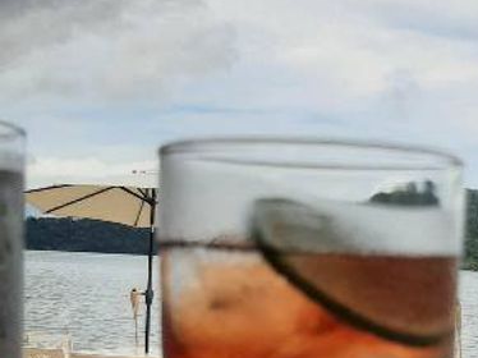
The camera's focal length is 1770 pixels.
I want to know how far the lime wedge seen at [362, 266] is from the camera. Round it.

Roughly 14in from the viewpoint.

